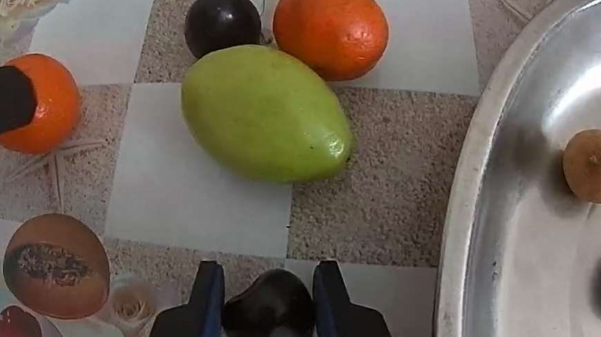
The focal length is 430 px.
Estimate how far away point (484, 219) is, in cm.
10.8
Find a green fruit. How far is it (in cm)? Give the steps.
Pixel: (259, 109)
Opposite edges: (186, 75), (348, 156)
Size in pixels = √((348 - 186)² + (156 - 75)²) = 181 px
Actual size ≈ 5.2 cm
Depth = focal length · actual size / size in pixels = 430 · 5.2 / 181 = 12.4 cm
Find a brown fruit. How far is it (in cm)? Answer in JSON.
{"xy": [595, 159], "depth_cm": 10.5}
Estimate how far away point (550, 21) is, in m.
0.107
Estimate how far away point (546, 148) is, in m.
0.124
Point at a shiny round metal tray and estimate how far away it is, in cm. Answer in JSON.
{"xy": [502, 277], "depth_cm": 11.6}
